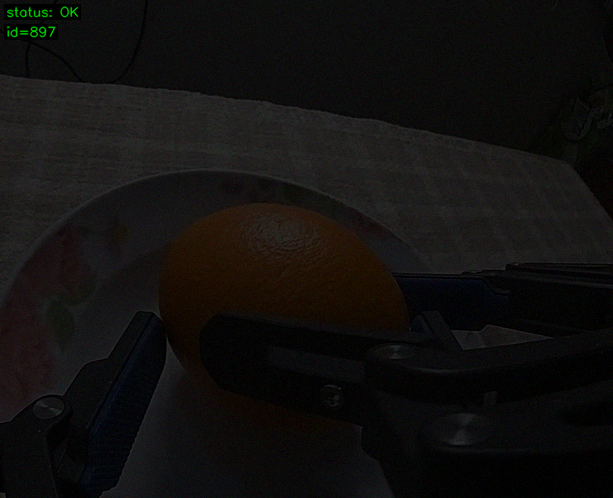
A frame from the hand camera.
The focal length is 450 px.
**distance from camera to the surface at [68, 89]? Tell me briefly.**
Approximately 22.7 centimetres.

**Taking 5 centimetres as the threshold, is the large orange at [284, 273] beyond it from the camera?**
Yep

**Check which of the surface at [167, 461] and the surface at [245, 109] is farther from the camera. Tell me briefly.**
I'd go with the surface at [245, 109].

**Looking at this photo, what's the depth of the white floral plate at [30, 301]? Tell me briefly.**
Depth: 11.8 centimetres.

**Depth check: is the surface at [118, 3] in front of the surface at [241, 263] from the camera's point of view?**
Nope

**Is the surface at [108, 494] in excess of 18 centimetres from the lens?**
Nope

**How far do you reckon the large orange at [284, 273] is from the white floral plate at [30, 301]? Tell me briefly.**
It's about 8.2 centimetres.

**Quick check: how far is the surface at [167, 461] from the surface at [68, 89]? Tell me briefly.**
They're about 21.5 centimetres apart.

